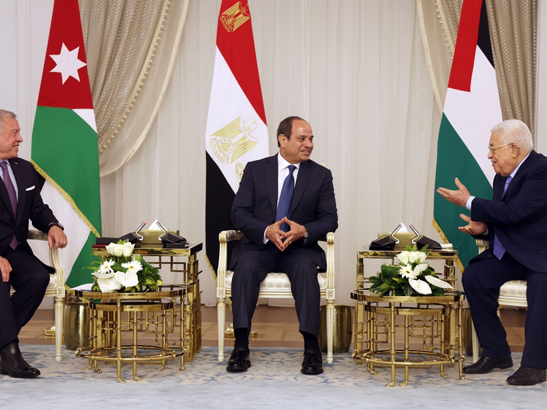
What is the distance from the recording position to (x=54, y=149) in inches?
173

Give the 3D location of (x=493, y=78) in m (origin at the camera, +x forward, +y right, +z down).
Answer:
(4.29, 1.49, -0.86)

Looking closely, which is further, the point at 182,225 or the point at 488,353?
the point at 182,225

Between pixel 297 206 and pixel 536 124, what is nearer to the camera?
pixel 297 206

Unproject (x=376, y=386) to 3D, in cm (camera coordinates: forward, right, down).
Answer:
(294, 48, 84)

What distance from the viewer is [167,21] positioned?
523 cm

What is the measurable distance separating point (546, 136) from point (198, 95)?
2815 mm

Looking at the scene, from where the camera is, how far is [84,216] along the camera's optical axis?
4453mm

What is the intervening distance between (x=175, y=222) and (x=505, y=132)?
2947 millimetres

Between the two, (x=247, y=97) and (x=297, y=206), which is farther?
(x=247, y=97)

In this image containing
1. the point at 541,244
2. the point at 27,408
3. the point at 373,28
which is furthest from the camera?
the point at 373,28

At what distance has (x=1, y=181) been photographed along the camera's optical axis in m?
3.43

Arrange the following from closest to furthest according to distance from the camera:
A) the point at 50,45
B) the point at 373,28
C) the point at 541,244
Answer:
1. the point at 541,244
2. the point at 50,45
3. the point at 373,28

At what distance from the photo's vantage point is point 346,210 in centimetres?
525

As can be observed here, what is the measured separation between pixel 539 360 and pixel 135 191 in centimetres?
354

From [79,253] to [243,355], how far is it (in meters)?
1.80

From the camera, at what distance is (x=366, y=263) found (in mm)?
5255

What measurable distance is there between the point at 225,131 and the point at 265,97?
3.15 feet

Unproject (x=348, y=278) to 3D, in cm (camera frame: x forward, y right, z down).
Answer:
(523, 62, 61)

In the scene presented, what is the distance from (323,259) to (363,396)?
94cm

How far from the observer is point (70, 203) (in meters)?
4.42

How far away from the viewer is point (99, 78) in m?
5.09

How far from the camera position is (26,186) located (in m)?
3.56
